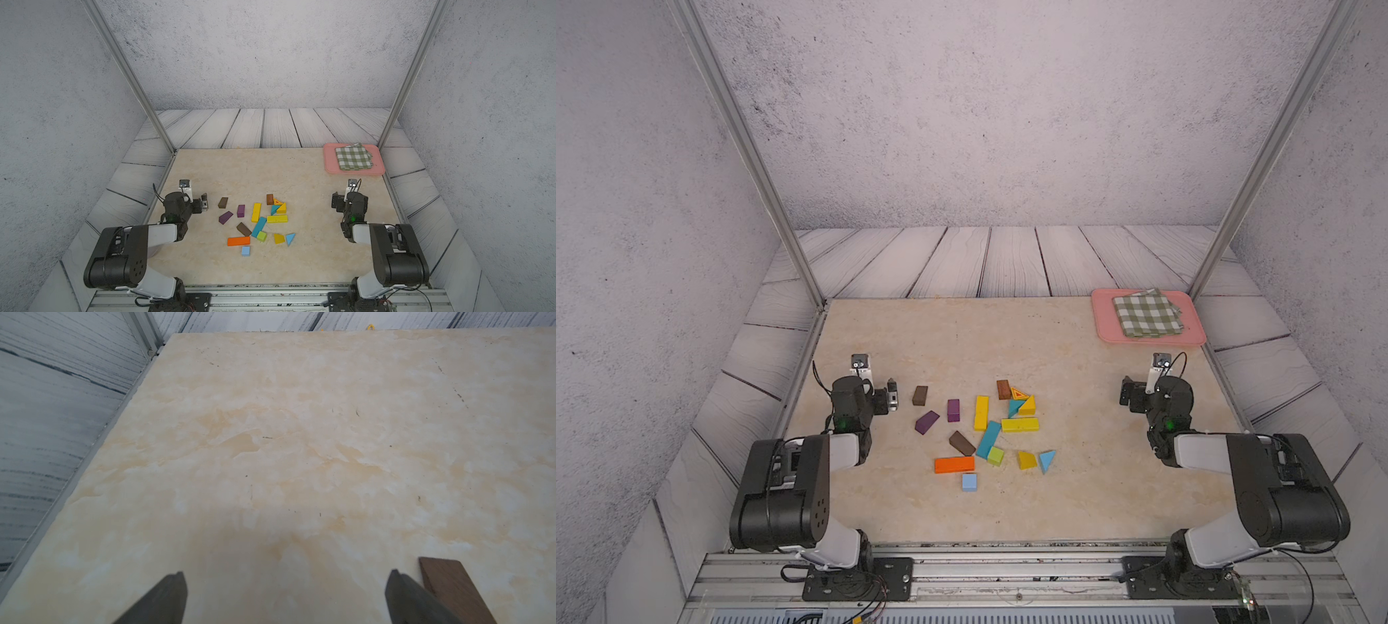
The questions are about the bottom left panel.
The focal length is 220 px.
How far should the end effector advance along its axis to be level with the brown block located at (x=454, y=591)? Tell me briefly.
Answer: Looks like 30 mm.
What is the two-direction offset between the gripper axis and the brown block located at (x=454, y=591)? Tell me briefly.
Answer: Just 114 mm right and 53 mm down.
